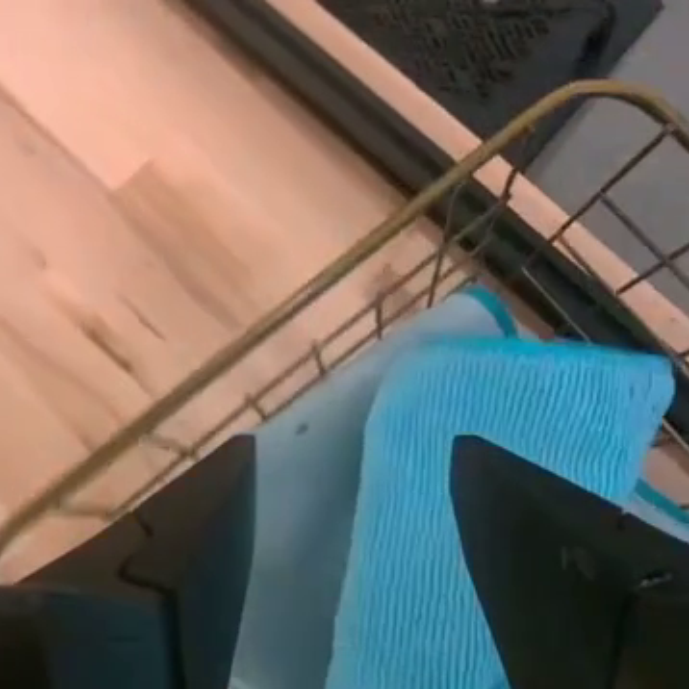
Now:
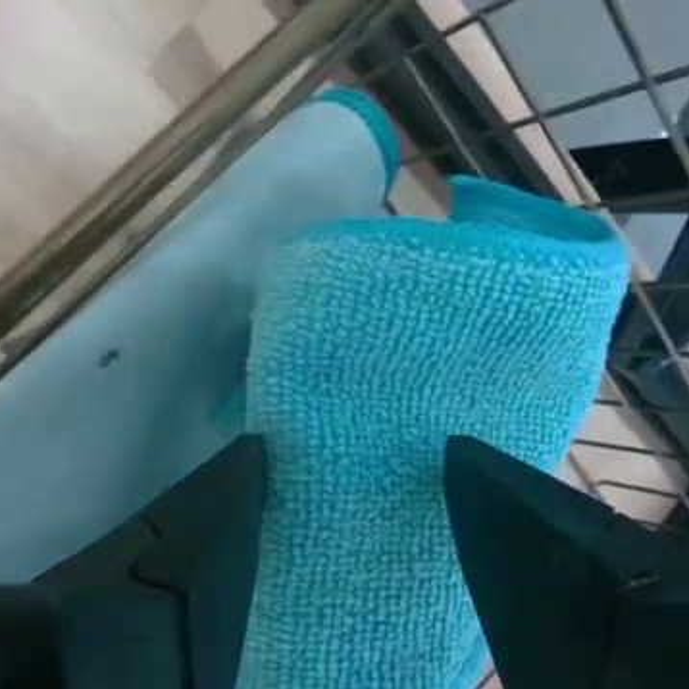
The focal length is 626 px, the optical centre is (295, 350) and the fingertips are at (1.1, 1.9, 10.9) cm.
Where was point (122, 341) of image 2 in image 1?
[307, 419]
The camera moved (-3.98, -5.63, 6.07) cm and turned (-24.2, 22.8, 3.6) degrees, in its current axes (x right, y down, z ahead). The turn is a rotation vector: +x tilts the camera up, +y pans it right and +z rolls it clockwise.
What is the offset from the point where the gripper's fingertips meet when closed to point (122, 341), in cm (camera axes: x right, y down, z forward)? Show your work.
Same point in image 1: (307, 419)
Lens distortion: small
Corrected for the turn = (307, 419) rotated by (24.2, -22.8, -3.6) degrees = (32, 146)
Shift in y = 146 - 341 = -195 px
Pixels from centre = 146 - 350 = -204 px
Depth = (focal length * move down - pixels from centre * move ahead) / shift = (626 * (-5.63) - (-204) * 6.07) / (-195) = (-3524.38 - (-1238.28)) / (-195) = -2286.1 / (-195) = 11.7 cm
Right of the camera = (x - centre x) * depth / focal length = (122 - 295) * 11.7 / 626 = -3.2 cm
Down from the camera = (y - centre y) * depth / focal length = (341 - 350) * 11.7 / 626 = -0.2 cm
Offset = (right, down, depth) - fingertips = (-3.2, -0.2, 11.7) - (1.1, 1.9, 10.9) = (-4.3, -2.1, 0.8) cm
Between the fingers? maybe
